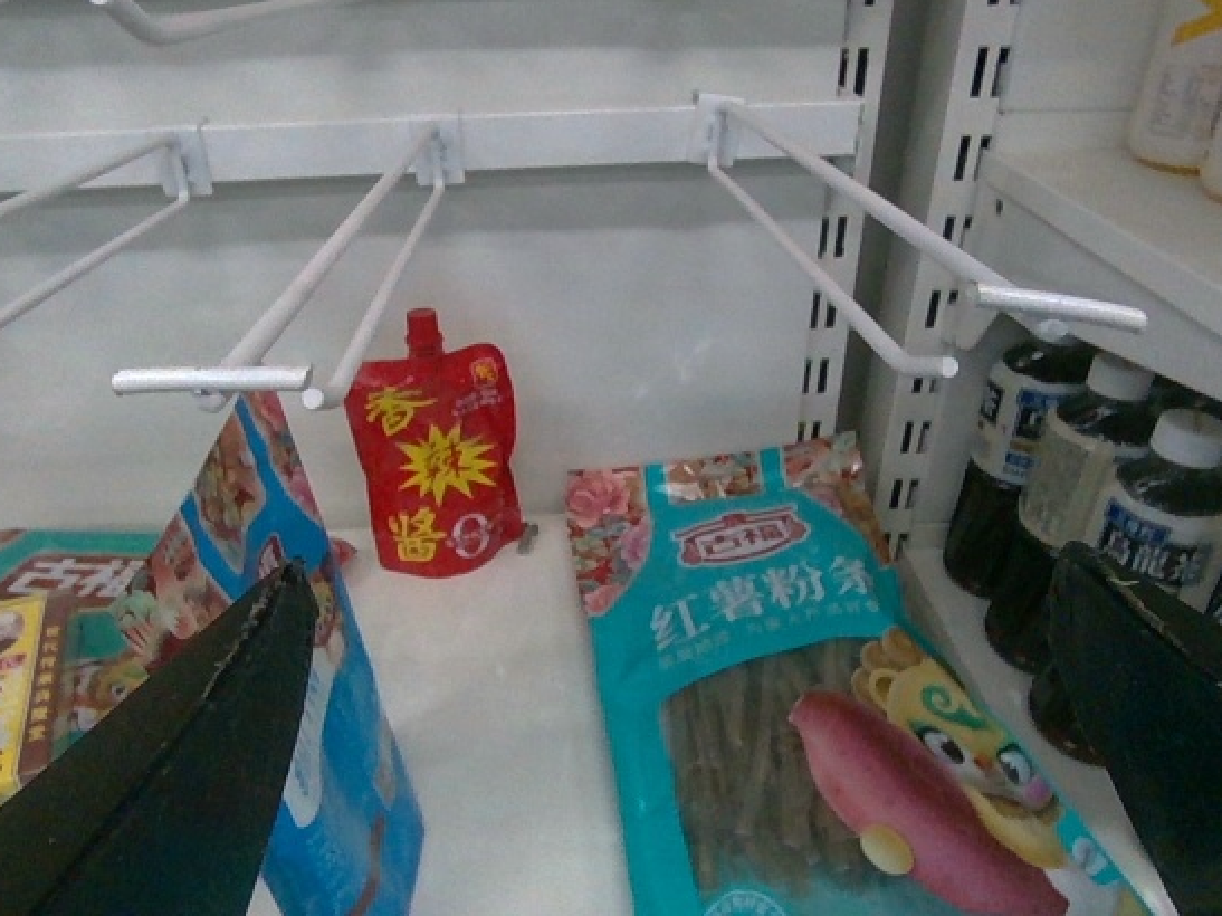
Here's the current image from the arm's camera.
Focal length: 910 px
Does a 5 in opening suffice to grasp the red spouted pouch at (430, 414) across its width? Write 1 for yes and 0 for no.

1

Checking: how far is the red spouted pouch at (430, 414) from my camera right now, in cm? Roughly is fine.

52 cm

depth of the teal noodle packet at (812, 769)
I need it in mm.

390 mm

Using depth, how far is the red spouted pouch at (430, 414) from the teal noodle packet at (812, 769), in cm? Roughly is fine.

28 cm

